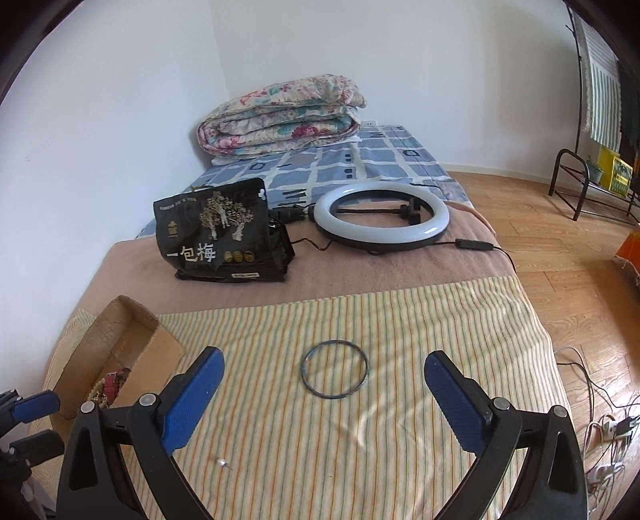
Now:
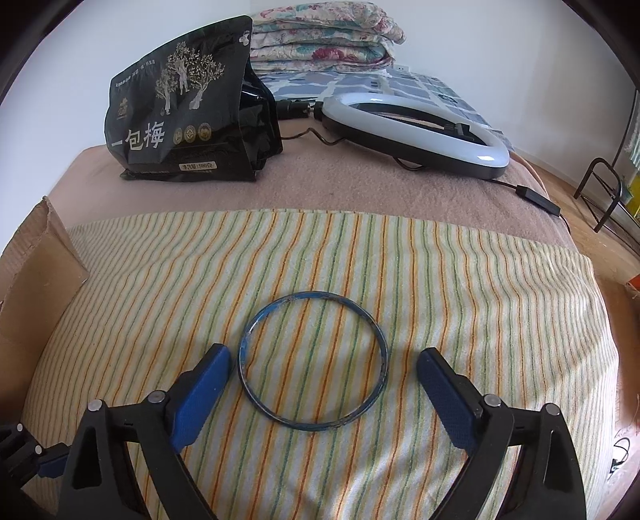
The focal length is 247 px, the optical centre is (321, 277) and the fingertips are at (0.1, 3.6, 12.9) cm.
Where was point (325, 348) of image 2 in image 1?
[340, 364]
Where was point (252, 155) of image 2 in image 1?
[279, 265]
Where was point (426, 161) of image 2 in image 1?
[384, 249]
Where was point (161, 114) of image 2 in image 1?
[209, 238]
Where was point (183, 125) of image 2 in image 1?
[231, 249]
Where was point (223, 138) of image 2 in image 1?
[261, 259]
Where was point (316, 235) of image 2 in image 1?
[327, 312]
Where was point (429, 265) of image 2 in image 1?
[386, 316]
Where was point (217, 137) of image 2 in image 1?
[257, 259]
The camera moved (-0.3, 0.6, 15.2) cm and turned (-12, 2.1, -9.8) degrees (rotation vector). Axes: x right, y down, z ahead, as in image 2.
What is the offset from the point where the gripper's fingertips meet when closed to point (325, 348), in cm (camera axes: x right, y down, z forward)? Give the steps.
Same point in image 1: (340, 364)
Lens distortion: too large to triangulate
Estimated depth ≈ 11.2 cm
Right of the camera = (x − centre x) × depth ÷ focal length = (325 − 321) × 11.2 ÷ 247 = 0.2 cm
Down from the camera = (y − centre y) × depth ÷ focal length = (348 − 277) × 11.2 ÷ 247 = 3.2 cm
From the fingertips = (right, down, depth) − fingertips = (0.2, 3.2, 11.2) − (0.1, 3.6, 12.9) = (0.1, -0.4, -1.7) cm
Between the fingers? yes
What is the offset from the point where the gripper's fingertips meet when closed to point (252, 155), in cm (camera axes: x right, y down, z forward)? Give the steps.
Same point in image 1: (279, 265)
Lens distortion: too large to triangulate
Estimated depth ≈ 18.5 cm
Right of the camera ≈ -5.9 cm
Down from the camera ≈ -10.4 cm
From the fingertips = (right, down, depth) − fingertips = (-5.9, -10.4, 18.5) − (0.1, 3.6, 12.9) = (-6.0, -14.0, 5.6) cm
Between the fingers? no
